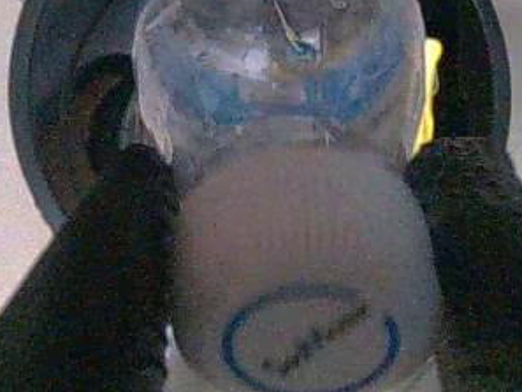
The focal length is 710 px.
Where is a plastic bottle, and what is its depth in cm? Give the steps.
Position in the image: (278, 41)
Opposite edges: (141, 117), (421, 100)
Size in the image = sqrt((421 - 141)^2 + (117 - 100)^2) = 281 px
Actual size: about 4.4 cm
Depth = focal length * actual size / size in the image = 710 * 4.4 / 281 = 11.1 cm
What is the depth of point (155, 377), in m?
0.07
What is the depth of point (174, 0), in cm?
10.9
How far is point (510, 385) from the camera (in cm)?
6.6
